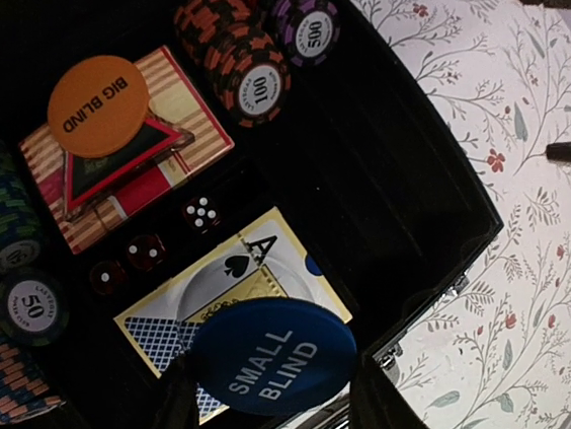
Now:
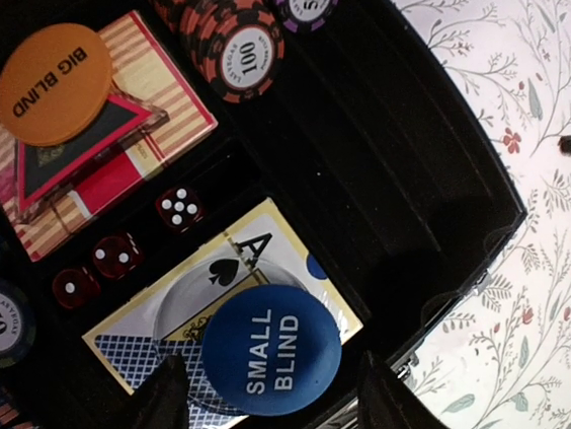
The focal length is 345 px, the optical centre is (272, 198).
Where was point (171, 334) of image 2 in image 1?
[191, 316]
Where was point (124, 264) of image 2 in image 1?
[153, 258]
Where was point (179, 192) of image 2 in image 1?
[201, 200]
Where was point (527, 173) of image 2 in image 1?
[511, 190]
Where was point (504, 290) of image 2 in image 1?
[487, 296]
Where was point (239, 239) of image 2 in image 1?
[250, 240]
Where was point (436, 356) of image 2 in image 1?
[422, 353]
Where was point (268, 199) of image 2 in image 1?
[275, 207]
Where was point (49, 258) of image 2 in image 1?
[88, 251]
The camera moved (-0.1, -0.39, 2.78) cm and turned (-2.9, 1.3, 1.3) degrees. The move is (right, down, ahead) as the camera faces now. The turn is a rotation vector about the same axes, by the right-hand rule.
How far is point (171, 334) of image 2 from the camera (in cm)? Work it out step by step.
Match in image 1: (191, 316)
Lens distortion: too large to triangulate
Estimated depth ≈ 11.2 cm
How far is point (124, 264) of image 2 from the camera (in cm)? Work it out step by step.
Match in image 1: (153, 258)
Lens distortion: too large to triangulate
Estimated depth ≈ 12.1 cm
